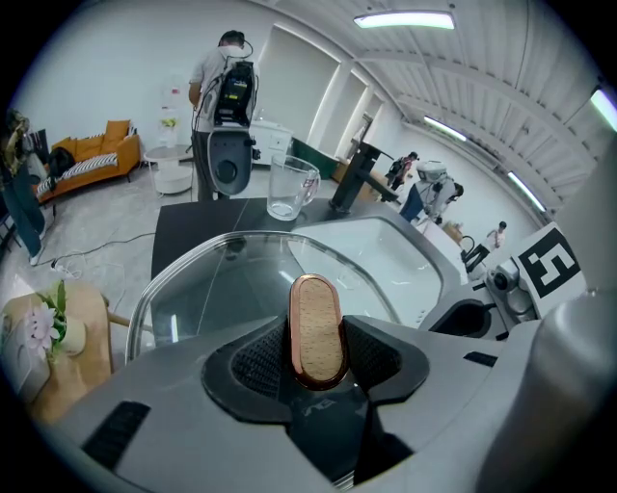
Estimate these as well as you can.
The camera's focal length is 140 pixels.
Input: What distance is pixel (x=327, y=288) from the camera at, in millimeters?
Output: Maybe 102 mm.
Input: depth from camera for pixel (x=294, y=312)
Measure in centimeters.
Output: 8.6 cm or so.
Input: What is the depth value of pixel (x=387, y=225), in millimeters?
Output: It's roughly 498 mm from the lens.
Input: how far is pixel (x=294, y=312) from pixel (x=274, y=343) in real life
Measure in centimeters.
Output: It comes to 2.2 cm.
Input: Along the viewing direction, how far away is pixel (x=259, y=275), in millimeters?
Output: About 166 mm from the camera.
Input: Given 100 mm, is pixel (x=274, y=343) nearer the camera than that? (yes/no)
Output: Yes
